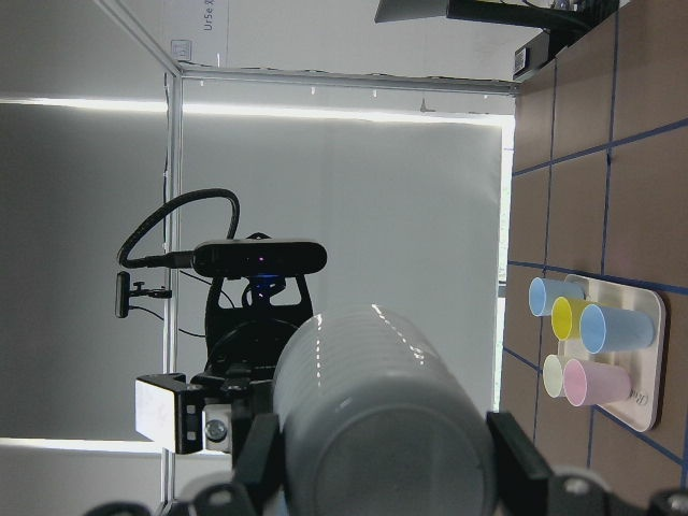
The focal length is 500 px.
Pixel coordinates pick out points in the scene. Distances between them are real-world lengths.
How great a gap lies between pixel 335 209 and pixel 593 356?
1.72 m

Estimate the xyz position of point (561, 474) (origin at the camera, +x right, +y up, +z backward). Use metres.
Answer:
(0.049, -0.049, -0.114)

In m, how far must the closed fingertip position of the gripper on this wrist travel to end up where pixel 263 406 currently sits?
0.10

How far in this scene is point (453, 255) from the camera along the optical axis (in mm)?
2530

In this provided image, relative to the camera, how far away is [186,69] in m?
1.33

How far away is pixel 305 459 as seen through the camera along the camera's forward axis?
5.00 inches

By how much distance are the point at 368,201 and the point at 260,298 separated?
7.245 feet

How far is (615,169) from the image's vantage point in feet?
2.88

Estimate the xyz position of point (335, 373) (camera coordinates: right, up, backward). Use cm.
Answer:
(-0.3, -3.3, -14.1)

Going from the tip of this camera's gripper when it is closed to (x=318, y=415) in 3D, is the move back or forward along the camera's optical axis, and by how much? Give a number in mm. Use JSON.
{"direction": "back", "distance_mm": 31}

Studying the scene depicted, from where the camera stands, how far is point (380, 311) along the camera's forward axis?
19.2cm

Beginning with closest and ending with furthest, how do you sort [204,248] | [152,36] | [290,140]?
1. [204,248]
2. [152,36]
3. [290,140]

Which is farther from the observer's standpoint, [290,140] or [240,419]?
[290,140]

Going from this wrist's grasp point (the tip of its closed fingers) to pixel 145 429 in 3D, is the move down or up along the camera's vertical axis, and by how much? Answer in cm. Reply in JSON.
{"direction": "down", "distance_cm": 2.8}

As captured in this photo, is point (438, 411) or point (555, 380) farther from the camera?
point (555, 380)

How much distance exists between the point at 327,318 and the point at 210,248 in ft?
0.47

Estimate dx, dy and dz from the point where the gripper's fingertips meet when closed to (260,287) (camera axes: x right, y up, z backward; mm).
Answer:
(-67, 38, -164)

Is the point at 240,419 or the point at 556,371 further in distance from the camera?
the point at 556,371

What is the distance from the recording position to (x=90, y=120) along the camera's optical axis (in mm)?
2469

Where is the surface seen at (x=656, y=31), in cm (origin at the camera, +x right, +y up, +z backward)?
(48.7, 35.6, -77.9)

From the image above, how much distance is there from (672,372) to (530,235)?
564 mm

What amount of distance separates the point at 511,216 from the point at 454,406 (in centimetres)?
132.5

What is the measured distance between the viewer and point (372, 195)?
250.0 cm

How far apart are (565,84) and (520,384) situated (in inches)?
28.32

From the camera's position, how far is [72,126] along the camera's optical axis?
2.47 meters

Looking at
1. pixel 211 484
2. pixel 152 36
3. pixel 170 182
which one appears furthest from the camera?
pixel 170 182

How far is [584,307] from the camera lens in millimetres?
857
